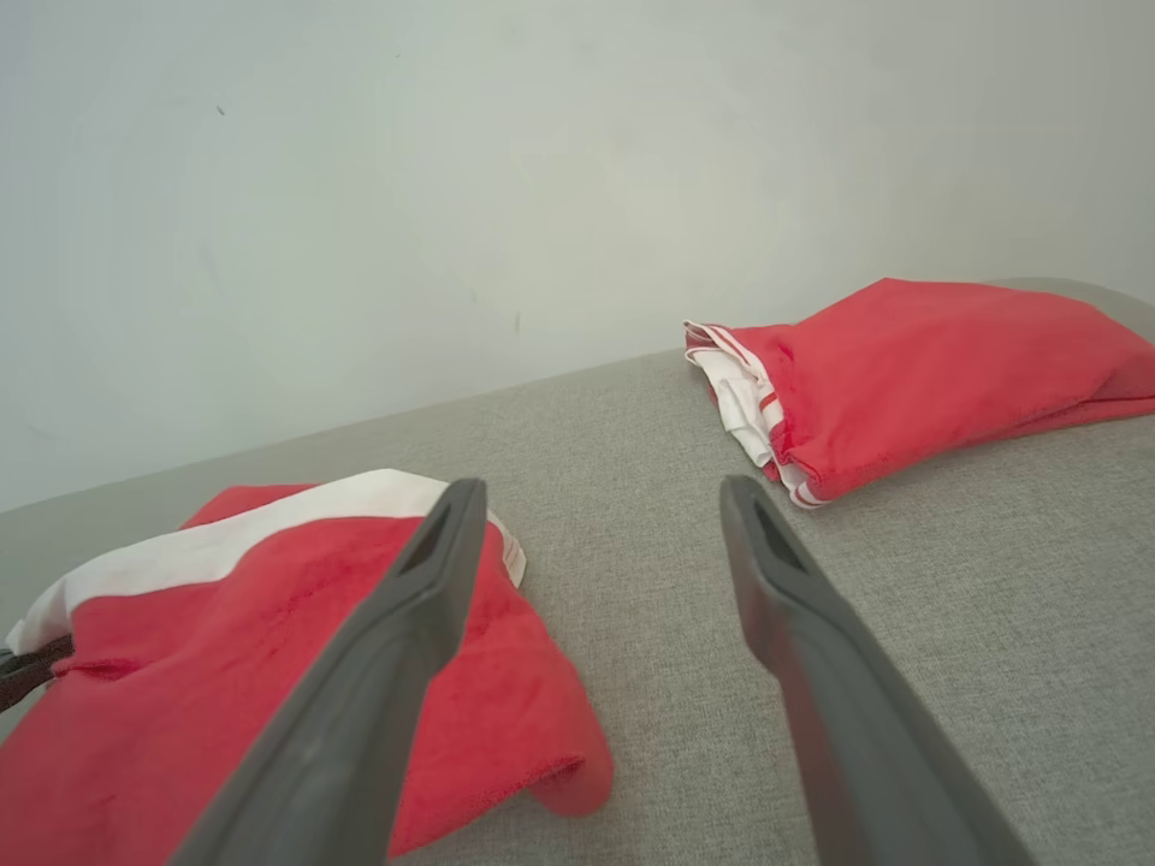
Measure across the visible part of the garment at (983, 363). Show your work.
Physical size ≈ 19.5 cm
Edges: (722, 421), (1130, 332)
Apparent size = √((1130 - 722)² + (421 - 332)²) = 418 px
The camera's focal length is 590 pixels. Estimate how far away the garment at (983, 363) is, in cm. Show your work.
Depth = focal length · physical size / apparent size = 590 · 19.5 / 418 = 27.5 cm
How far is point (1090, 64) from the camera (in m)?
0.47
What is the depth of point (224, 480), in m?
0.41
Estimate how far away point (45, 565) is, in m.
0.36
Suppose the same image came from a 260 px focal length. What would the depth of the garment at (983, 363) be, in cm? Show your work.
Depth = focal length · physical size / apparent size = 260 · 19.5 / 418 = 12.1 cm
